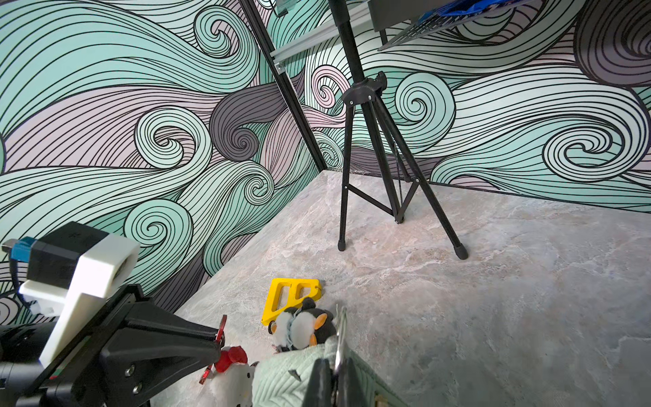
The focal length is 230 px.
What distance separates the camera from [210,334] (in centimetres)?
21.5

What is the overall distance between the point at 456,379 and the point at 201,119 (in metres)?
0.750

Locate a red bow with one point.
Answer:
[235, 355]

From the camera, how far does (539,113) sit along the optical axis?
40.7 centimetres

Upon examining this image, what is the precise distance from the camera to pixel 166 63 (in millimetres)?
556

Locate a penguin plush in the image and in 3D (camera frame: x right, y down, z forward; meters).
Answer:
[306,328], at (-0.038, 0.178, 0.343)

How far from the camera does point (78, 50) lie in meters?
0.462

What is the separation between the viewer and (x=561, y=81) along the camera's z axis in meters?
0.364

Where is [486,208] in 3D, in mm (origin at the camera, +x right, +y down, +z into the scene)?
(305, 14, 451)

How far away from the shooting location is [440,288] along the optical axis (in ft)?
1.271

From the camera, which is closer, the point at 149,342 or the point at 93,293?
the point at 93,293

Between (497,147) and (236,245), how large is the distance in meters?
0.747

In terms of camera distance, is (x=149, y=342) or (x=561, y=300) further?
(x=561, y=300)

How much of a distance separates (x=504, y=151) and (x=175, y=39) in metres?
0.803

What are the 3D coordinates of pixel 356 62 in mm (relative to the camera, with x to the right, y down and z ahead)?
(38, -196, 348)

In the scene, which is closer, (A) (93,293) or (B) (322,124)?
(A) (93,293)

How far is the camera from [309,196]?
781 millimetres

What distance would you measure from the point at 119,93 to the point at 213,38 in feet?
0.865

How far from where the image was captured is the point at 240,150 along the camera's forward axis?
0.709 metres
